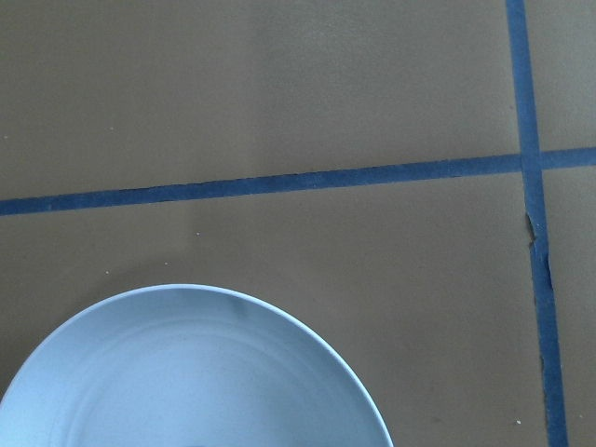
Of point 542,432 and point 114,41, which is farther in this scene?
point 114,41

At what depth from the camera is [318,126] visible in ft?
0.835

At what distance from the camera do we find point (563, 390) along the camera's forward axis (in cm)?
23.3

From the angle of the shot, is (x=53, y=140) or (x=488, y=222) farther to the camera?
(x=53, y=140)

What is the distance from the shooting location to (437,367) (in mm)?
241

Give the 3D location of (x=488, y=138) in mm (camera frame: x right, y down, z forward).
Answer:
(107, -47, 244)

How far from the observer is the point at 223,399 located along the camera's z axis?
9.77 inches

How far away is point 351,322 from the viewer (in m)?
0.247

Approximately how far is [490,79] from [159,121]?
0.197 m

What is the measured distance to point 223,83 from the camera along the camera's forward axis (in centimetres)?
26.2

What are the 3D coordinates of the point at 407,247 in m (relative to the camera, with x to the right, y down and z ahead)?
(0.062, 0.014, 0.246)

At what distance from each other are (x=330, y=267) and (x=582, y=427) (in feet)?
0.528

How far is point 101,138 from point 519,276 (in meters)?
0.260

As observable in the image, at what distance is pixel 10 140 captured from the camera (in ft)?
0.905

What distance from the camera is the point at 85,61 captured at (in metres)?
0.273

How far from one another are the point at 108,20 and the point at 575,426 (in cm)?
36.3

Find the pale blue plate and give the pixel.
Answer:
(186, 383)
